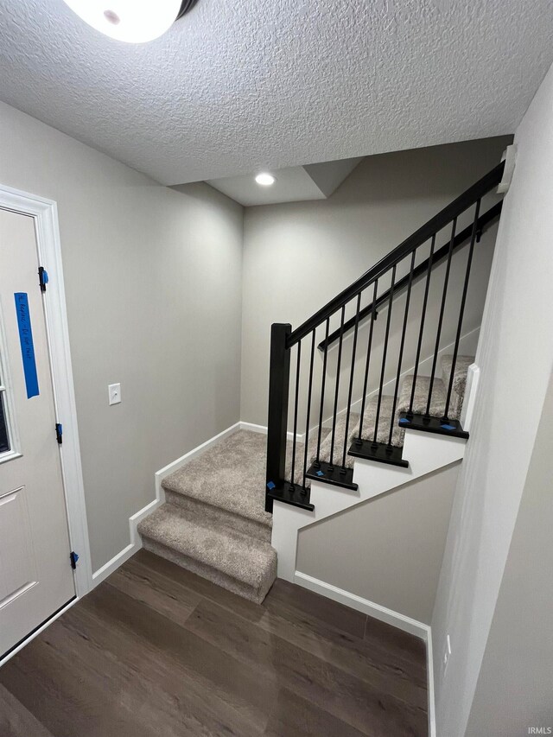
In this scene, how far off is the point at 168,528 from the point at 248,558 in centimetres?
61

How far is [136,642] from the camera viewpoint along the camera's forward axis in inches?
59.4

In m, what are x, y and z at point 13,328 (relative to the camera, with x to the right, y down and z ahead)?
(-1.16, -0.17, 1.29)

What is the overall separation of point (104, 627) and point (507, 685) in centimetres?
182

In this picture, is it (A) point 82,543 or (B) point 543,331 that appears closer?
(B) point 543,331

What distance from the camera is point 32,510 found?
1459 millimetres

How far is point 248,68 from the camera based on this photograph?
930 millimetres

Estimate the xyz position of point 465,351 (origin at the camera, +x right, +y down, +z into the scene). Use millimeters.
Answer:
(1429, -131, 2213)

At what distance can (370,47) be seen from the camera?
833mm

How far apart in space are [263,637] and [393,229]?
9.21 feet

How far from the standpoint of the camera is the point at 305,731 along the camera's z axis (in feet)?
3.99

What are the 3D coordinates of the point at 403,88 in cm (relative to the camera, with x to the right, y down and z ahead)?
(43, -95, 99)

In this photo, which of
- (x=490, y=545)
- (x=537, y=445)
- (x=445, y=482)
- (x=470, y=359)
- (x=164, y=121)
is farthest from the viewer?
(x=470, y=359)

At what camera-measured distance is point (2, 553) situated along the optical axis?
137 cm

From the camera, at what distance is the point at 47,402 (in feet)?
4.78

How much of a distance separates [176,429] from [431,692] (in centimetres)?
204

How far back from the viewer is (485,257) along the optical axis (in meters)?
2.08

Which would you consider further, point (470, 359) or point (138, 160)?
point (470, 359)

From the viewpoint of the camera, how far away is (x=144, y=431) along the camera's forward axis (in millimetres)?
2016

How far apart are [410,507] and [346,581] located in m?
0.65

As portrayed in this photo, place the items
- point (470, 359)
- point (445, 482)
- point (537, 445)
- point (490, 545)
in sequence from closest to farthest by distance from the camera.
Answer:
point (537, 445)
point (490, 545)
point (445, 482)
point (470, 359)

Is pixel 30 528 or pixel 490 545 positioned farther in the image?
pixel 30 528

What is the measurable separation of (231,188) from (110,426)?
77.2 inches
